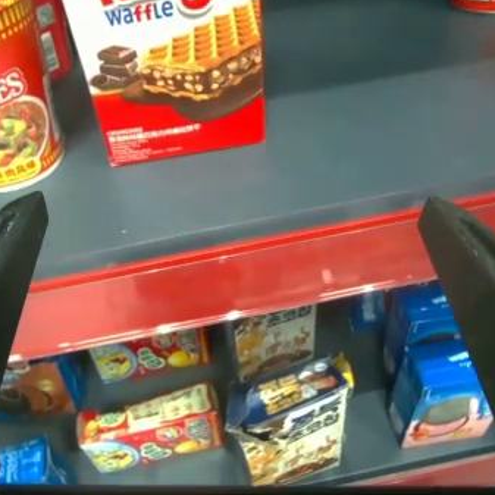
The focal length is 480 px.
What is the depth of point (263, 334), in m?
0.578
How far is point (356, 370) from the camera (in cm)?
61.5
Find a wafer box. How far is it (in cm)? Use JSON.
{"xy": [163, 21], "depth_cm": 23.7}
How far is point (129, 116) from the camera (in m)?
0.269
